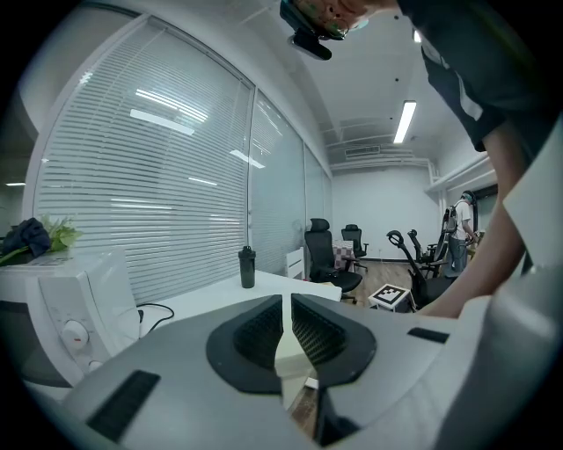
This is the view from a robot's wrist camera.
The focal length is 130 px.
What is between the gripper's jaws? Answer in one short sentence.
The gripper is holding a pale, flat-ended tool that looks like a brush or spatula.
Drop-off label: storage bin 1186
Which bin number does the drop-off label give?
Bin 1186
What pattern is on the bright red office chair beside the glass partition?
The office chair there is black, not red.
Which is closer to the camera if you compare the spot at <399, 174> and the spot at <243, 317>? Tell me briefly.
The spot at <243, 317> is nearer.
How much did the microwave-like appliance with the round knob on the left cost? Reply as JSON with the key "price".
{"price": "can't tell from the photo"}
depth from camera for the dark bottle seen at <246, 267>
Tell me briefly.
0.62 metres, roughly.
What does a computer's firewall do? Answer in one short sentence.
It monitors network traffic and blocks connections that break its security rules.
